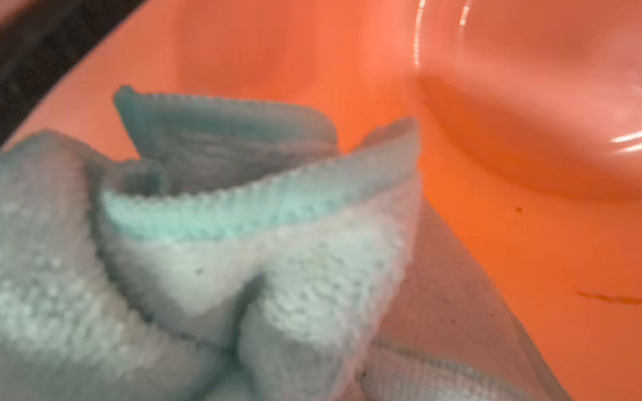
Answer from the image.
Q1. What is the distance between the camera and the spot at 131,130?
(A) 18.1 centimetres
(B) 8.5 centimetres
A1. B

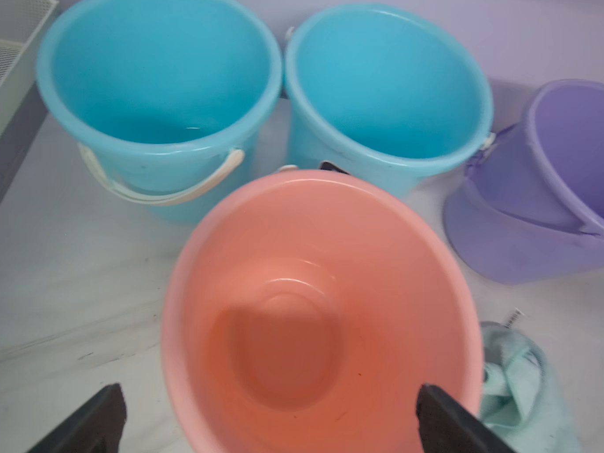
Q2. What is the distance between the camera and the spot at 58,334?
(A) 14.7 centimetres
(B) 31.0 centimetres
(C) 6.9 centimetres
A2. B

